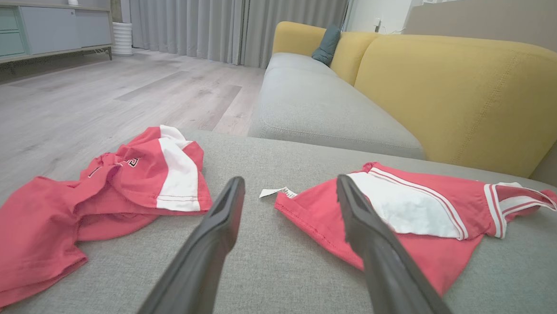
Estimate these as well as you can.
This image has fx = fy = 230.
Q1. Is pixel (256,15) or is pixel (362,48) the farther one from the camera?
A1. Pixel (256,15).

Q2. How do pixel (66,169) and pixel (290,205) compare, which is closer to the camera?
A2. Pixel (290,205).

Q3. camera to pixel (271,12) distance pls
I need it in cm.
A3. 329 cm.

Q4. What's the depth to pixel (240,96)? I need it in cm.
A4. 206 cm.

